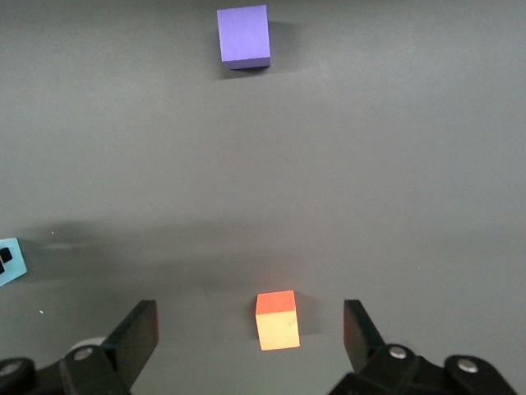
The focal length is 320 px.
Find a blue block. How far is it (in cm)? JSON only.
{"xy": [9, 262], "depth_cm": 50.6}
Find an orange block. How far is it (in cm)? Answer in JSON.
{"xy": [275, 325], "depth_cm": 48.0}
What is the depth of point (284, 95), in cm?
45.9
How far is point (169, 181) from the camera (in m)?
0.493
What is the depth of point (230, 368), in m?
0.568
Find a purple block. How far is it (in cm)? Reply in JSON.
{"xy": [245, 34], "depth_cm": 38.7}
